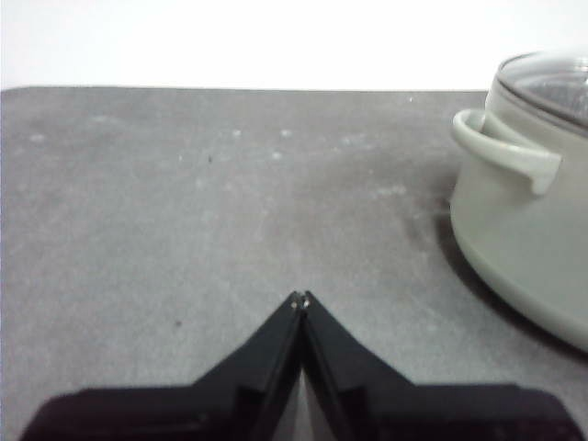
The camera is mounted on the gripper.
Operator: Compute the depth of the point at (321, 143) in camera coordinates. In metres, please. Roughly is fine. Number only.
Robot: 0.53
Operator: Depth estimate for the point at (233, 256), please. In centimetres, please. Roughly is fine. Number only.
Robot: 33
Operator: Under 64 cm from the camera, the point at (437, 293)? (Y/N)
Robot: Y
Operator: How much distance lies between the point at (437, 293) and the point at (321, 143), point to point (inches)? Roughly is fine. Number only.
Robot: 11
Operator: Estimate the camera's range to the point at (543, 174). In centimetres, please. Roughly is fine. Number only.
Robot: 22
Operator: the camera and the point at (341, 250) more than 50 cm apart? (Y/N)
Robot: N
